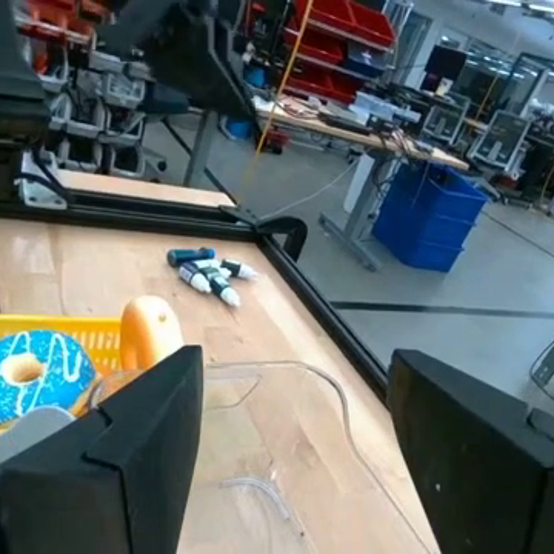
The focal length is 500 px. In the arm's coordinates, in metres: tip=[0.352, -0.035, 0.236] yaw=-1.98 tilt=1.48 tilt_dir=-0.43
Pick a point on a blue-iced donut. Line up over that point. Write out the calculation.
Blue-iced donut: pixel (33, 371)
Where the gripper would land: below the image
Offset right in the image ≈ -0.112 m
Offset up in the image ≈ 0.179 m
Image right, in the arm's axes = (cos(yaw), sin(yaw)) = (cos(-1.98), sin(-1.98)) = (-0.398, -0.917)
Image up, in the arm's axes = (-sin(yaw), cos(yaw)) = (0.917, -0.398)
Move = offset right · image right + offset up · image up = -0.112 · (-0.398, -0.917) + 0.179 · (0.917, -0.398) = (0.209, 0.031) m
Target = tip + move = (0.352, -0.035) + (0.209, 0.031) = (0.561, -0.004) m
Distance to move = √(0.209² + 0.031²) = 0.211 m
Already lined up (within 0.02 m)? 0.211 ≥ 0.02, so no
